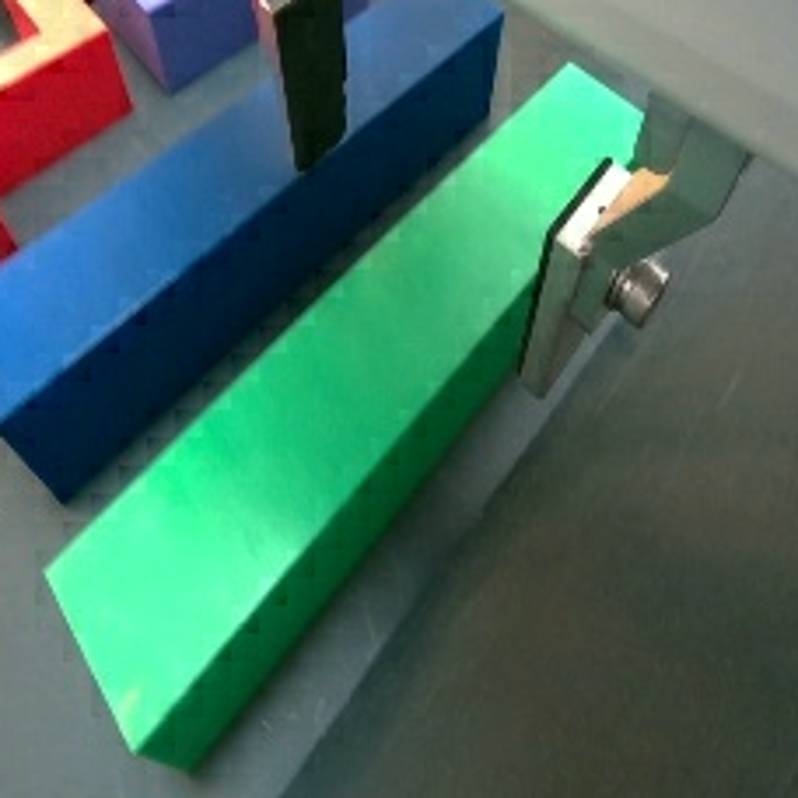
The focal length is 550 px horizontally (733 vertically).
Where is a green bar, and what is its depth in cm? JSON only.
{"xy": [316, 484], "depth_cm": 12.6}
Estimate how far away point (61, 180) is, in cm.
22.0
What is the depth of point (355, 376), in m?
0.139
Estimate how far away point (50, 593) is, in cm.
15.0
